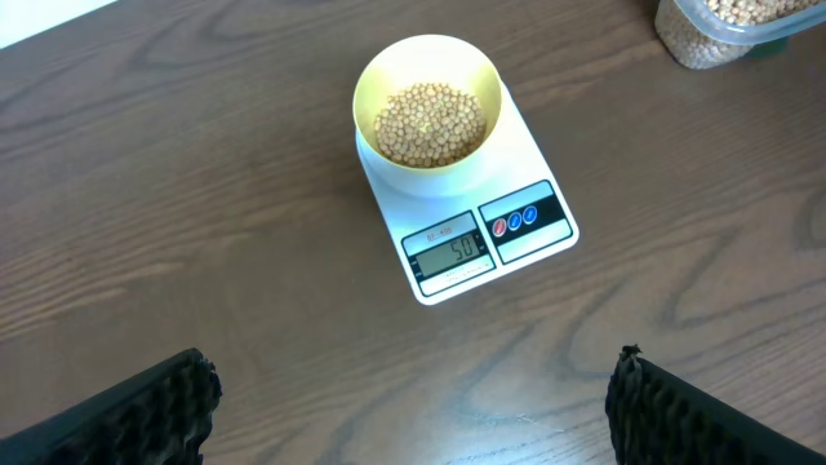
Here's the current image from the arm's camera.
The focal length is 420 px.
| the white scale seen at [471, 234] ahead of fingertips along the approach axis | 0.255 m. |
| jaw tips to the pale yellow bowl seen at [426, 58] forward along the gripper's axis | 0.314 m. |
| L/R of the white scale w.r.t. gripper | Right. |
| Cam-frame gripper up/down to face the pale yellow bowl | Up. |
